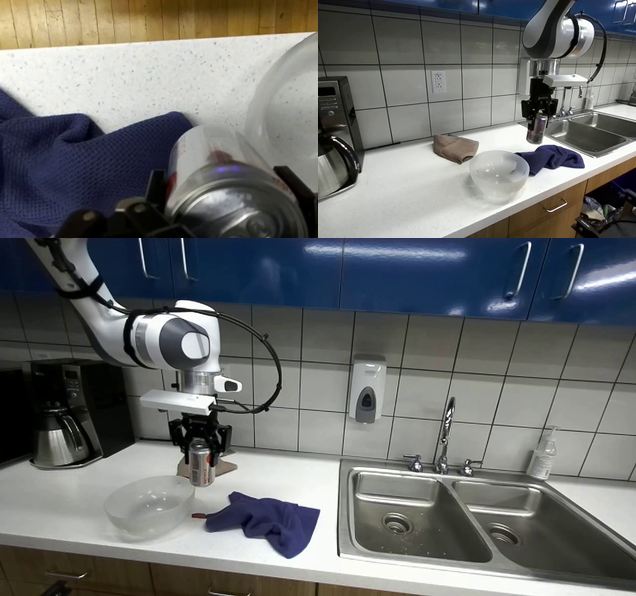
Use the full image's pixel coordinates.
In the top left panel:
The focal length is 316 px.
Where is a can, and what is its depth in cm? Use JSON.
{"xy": [240, 206], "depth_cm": 12.7}
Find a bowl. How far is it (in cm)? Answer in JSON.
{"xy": [313, 116], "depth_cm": 36.0}
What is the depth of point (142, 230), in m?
0.113
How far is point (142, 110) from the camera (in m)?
0.349
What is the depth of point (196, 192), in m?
0.128
